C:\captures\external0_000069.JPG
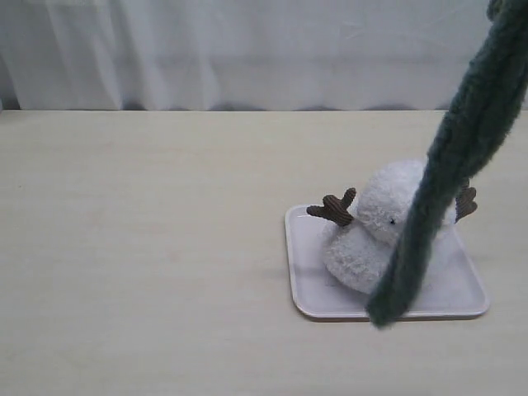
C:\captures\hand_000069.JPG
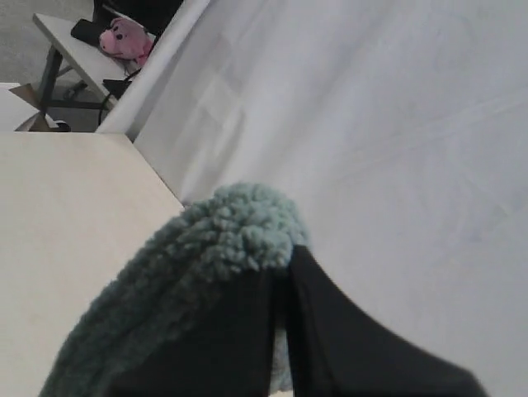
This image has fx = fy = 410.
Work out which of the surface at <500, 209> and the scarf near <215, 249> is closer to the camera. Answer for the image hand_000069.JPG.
the scarf near <215, 249>

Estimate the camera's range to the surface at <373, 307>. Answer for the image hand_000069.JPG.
69.0 centimeters

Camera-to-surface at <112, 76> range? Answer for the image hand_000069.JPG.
118.5 centimeters

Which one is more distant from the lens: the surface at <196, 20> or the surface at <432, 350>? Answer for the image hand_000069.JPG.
the surface at <196, 20>

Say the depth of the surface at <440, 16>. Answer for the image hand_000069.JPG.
57.6 centimeters

